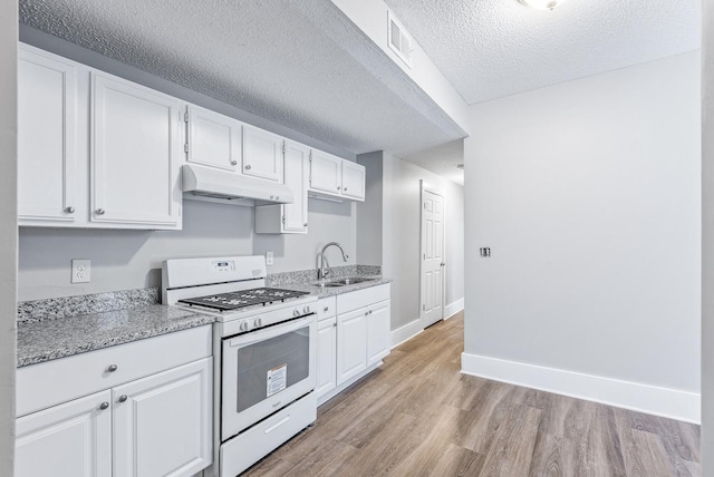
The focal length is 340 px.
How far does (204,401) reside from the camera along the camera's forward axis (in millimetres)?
1793

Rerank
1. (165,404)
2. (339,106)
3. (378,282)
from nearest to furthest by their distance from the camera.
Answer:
(165,404), (339,106), (378,282)

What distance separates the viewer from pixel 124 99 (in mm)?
1794

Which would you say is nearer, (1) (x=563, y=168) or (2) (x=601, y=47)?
(2) (x=601, y=47)

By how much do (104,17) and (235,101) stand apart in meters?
1.02

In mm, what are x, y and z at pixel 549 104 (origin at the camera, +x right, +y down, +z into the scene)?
(1712, -1196, 3008)

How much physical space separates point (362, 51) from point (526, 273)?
239cm

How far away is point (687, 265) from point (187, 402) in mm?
3456

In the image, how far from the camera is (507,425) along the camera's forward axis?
242 cm

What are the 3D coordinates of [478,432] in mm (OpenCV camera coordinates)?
(835, 1343, 2332)

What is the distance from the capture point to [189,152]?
82.5 inches

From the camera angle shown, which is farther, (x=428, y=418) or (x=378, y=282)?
(x=378, y=282)

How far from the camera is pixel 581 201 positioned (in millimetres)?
2871

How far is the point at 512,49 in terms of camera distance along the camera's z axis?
2414mm

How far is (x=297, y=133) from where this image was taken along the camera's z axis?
3312mm

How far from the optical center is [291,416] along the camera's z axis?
223 centimetres

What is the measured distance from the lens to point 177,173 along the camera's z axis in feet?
6.70

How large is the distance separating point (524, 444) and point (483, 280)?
1.47m

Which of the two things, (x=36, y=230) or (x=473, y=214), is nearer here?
(x=36, y=230)

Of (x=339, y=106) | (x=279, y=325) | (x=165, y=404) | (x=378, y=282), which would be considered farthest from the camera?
(x=378, y=282)

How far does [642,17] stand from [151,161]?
10.0 ft

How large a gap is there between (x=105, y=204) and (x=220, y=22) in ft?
3.60

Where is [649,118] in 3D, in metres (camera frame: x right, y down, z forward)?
(2.28, -0.93, 2.63)
